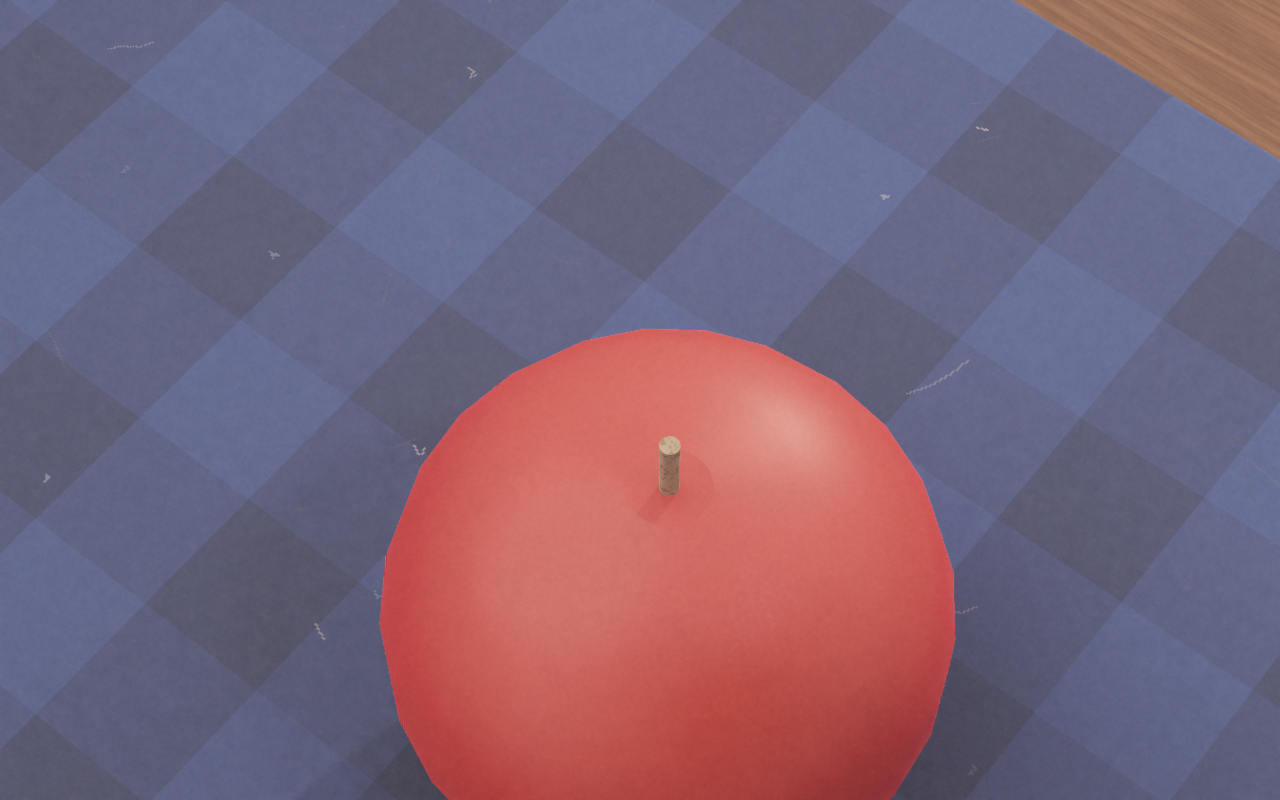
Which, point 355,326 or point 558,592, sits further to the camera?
point 355,326

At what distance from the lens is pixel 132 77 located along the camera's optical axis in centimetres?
44.5

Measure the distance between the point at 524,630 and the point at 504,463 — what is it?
0.022 m

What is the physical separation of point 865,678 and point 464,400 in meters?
0.106

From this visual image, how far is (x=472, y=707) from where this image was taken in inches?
13.06

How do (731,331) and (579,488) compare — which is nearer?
(579,488)

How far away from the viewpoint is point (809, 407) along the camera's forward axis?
1.119 ft

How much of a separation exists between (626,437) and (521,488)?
14 mm

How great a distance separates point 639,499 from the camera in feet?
1.075

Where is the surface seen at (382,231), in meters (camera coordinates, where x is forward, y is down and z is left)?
(0.430, -0.026, 0.040)

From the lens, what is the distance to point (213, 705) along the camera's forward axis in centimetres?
38.9

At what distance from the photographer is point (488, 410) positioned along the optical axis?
1.137ft

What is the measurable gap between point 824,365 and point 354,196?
80 millimetres

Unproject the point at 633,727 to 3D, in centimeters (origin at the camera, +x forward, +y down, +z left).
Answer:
(32.3, 3.9, 0.1)

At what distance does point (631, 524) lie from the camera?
12.85 inches

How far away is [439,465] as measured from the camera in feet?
1.134

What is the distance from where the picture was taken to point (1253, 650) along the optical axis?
39.3 centimetres

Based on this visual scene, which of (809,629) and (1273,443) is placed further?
(1273,443)

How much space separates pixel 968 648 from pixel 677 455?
0.090 metres

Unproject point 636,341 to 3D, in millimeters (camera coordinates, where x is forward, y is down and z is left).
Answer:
(349, -7, 0)

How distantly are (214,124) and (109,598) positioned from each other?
85 mm
